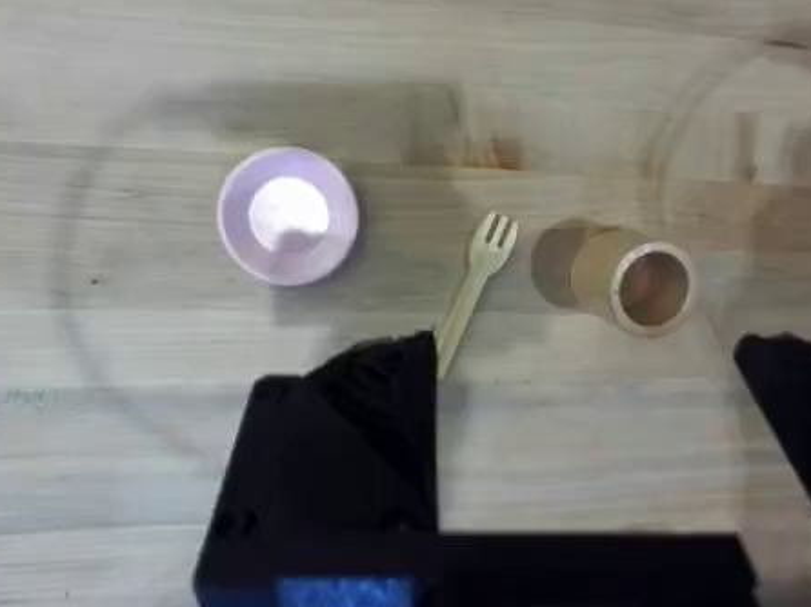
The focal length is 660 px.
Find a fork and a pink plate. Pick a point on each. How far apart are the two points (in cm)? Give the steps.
Fork: at (493, 238), depth ≈ 42.0 cm
Pink plate: at (288, 206), depth ≈ 38.6 cm
Difference across the image ≈ 12.4 cm
Depth difference = 42.0 − 38.6 = 3.4 cm
Distance = √(difference across the image² + depth difference²) = √(12.4² + 3.4²) = 12.9 cm
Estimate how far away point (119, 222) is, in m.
0.374
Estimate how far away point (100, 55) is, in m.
0.357
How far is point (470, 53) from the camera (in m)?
0.396
